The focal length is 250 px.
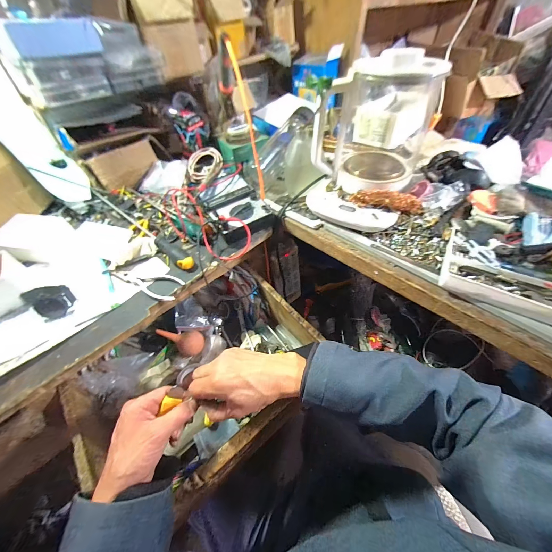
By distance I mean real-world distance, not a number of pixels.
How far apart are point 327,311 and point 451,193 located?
1.495 ft

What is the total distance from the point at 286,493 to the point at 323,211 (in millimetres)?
543

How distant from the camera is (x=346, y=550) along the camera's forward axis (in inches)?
8.20

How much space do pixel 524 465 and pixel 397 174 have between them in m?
0.436

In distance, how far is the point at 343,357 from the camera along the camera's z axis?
1.059 feet

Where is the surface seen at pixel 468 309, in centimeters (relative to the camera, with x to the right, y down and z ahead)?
(26.2, 4.6, 33.4)

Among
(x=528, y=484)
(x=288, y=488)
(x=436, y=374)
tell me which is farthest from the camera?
(x=288, y=488)

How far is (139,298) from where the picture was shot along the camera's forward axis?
0.412m

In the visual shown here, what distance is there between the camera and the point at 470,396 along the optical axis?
0.868 feet

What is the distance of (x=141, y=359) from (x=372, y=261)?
47.7 cm

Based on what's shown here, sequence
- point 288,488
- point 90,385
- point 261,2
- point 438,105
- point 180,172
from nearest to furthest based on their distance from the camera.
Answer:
point 90,385
point 288,488
point 180,172
point 261,2
point 438,105

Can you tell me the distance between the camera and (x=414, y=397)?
281 millimetres

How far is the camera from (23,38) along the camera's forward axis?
38.0cm

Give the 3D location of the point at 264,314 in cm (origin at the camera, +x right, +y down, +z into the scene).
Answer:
(-2.7, 8.6, 55.5)

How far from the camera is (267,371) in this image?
323 millimetres

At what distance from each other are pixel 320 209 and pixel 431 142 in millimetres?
370

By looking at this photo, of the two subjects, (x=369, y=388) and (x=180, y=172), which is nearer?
(x=369, y=388)

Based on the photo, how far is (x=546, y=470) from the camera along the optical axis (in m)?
0.192

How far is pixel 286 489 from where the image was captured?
0.477 meters

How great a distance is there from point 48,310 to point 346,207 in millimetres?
526

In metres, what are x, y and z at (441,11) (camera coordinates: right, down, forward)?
(0.976, -1.564, 1.452)

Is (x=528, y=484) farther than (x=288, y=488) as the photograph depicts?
No

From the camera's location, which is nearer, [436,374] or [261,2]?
[436,374]
